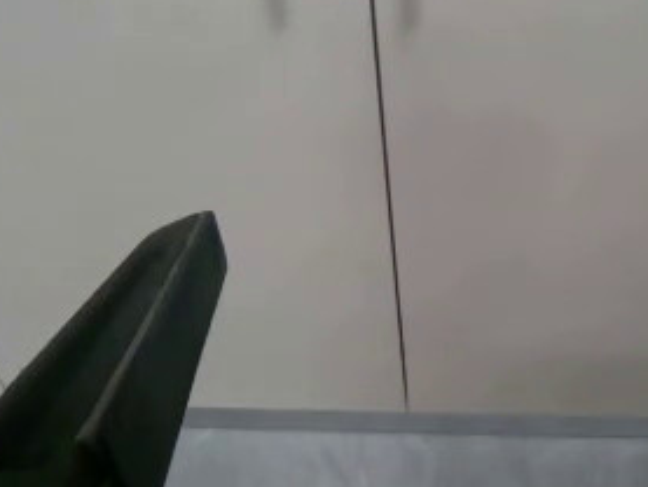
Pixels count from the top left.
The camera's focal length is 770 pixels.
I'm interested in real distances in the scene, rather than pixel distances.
The point at column 24, row 50 and the point at column 412, row 83 are 252 mm apart.
The estimated distance from the point at column 305, row 10 to the point at column 581, row 230 is 262 mm.
Comparing the point at column 305, row 10 with the point at column 267, row 167, the nearer to the camera is the point at column 305, row 10.
The distance between the lens and the point at column 298, row 436 is 916 mm.
In camera coordinates, the point at column 581, row 230 has a depth of 570 mm.
